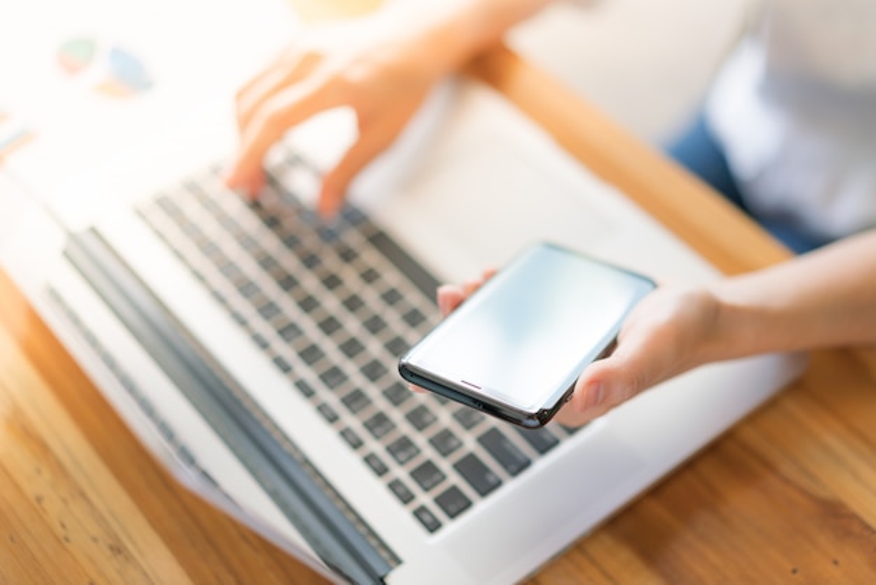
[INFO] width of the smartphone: 77 millimeters
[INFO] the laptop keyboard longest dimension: 254 millimeters
